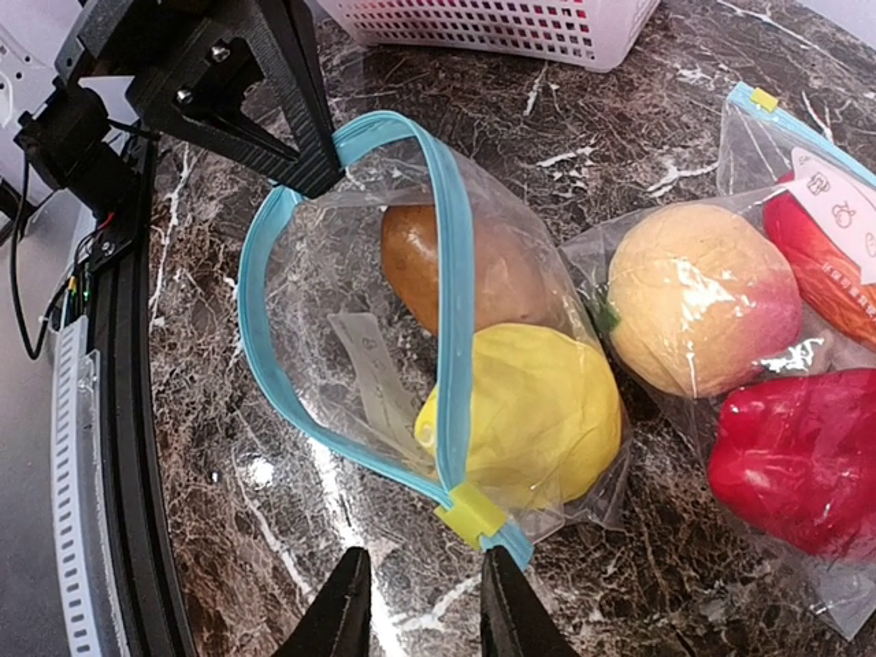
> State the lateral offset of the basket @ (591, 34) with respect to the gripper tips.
114 mm right
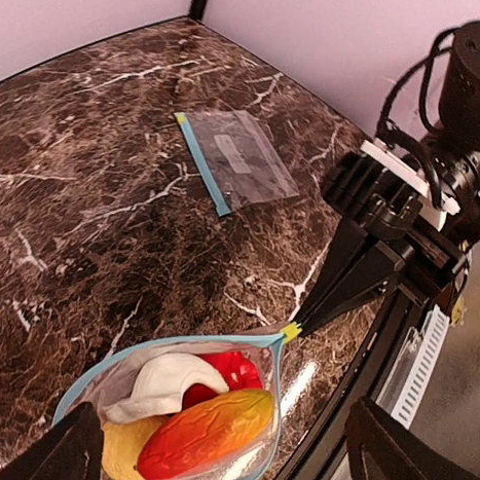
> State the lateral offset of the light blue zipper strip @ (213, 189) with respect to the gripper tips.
11 mm left
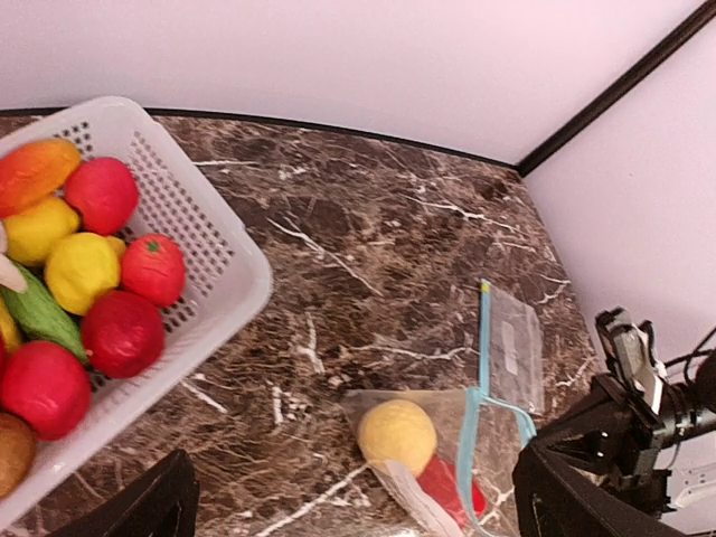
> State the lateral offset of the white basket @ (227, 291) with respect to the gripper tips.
109 mm left
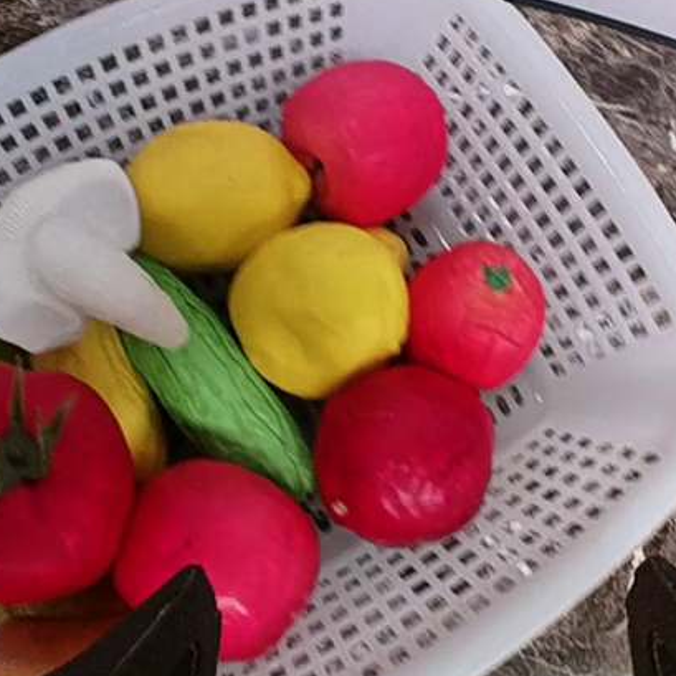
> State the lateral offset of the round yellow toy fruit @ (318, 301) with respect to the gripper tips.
37 mm left
